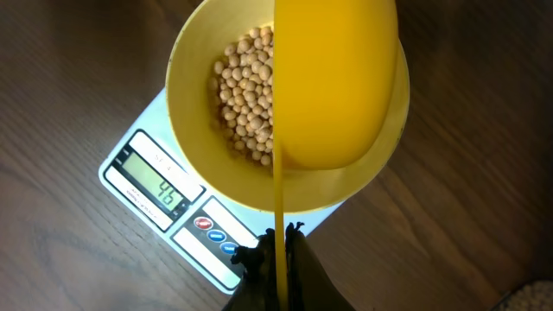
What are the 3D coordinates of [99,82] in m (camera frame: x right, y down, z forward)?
(-0.139, -0.057, 0.222)

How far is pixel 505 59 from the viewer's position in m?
0.21

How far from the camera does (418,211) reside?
22.8 cm

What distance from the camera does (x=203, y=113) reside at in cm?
16.3

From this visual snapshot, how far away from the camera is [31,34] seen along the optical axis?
0.22 metres

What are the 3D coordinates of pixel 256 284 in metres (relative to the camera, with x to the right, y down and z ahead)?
(-0.004, 0.031, 0.065)

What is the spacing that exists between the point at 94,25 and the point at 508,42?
31.1 centimetres

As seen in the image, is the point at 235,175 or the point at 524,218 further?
the point at 524,218

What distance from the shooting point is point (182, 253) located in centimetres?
22.8

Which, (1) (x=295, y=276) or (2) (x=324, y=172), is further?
(2) (x=324, y=172)

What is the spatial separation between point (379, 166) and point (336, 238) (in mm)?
116

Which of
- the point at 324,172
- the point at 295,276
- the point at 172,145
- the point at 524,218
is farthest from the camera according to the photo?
the point at 524,218

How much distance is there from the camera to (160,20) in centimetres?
21.2

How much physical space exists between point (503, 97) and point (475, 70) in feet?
0.10

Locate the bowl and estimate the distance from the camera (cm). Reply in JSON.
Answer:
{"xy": [192, 95], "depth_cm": 15.4}

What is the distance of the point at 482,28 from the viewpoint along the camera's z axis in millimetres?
203

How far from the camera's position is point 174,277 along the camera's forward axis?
0.25 m

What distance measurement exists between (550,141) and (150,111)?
11.97 inches

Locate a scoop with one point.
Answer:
(336,86)
